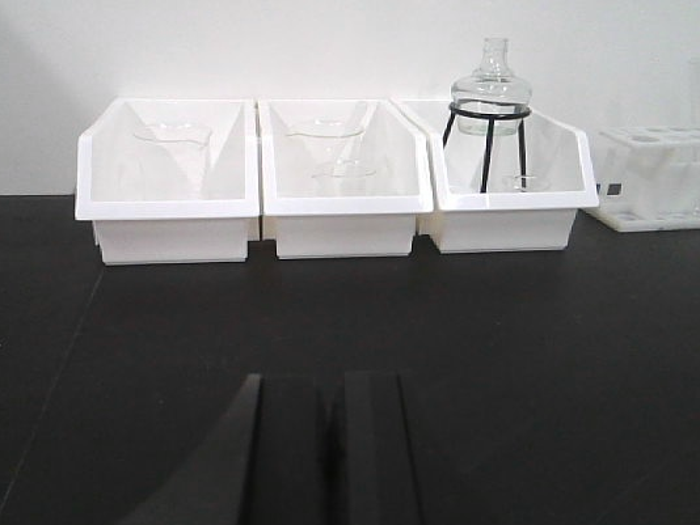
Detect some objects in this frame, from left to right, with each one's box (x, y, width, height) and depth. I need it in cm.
1. white plastic bin: [76, 98, 184, 166], 71.7 cm
2. clear glass beaker: [132, 123, 80, 77], 73.6 cm
3. white plastic bin: [258, 100, 175, 158], 72.7 cm
4. white plastic bin: [395, 100, 203, 153], 62.0 cm
5. black metal tripod stand: [443, 102, 88, 92], 63.7 cm
6. clear glass flask: [452, 38, 80, 98], 62.7 cm

